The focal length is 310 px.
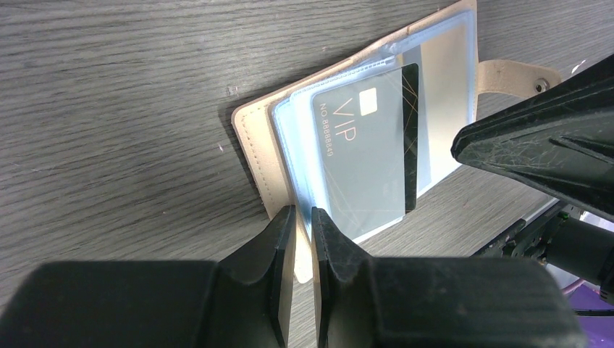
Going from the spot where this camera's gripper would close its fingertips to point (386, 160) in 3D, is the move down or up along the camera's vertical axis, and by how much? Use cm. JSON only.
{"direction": "up", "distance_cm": 2.6}

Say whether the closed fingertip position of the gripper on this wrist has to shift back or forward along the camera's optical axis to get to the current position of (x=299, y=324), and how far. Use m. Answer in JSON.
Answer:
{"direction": "forward", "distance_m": 0.038}

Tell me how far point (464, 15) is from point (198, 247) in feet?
0.603

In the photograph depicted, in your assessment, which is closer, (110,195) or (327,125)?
(110,195)

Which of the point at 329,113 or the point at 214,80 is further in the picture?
the point at 329,113

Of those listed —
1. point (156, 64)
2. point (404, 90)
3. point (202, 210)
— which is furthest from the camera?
point (404, 90)

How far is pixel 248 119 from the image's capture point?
0.405ft

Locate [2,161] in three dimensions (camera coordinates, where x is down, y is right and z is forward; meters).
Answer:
(-0.004, -0.088, 0.089)

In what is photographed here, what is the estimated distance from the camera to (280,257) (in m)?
0.089

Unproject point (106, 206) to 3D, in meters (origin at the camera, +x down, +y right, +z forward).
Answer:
(0.011, -0.070, 0.108)

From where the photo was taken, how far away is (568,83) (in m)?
0.125

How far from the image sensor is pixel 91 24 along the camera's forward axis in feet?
0.296

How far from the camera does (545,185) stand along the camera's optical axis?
138 millimetres

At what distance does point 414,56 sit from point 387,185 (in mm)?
69

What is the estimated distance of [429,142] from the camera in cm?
18.4

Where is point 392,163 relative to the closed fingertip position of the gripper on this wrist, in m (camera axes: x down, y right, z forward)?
(-0.024, 0.049, 0.020)

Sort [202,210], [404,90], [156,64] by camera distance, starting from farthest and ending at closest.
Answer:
1. [404,90]
2. [202,210]
3. [156,64]

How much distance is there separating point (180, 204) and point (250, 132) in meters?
0.039

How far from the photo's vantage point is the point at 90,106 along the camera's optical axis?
0.097m

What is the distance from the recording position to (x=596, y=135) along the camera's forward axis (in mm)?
120

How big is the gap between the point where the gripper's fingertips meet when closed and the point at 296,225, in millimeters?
8

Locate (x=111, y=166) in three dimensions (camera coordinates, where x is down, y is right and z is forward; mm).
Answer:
(-3, -66, 105)

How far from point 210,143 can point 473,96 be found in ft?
0.548

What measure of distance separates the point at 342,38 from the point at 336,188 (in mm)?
69

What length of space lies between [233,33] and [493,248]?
32.9cm

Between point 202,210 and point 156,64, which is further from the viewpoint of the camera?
point 202,210

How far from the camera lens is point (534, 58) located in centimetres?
24.2
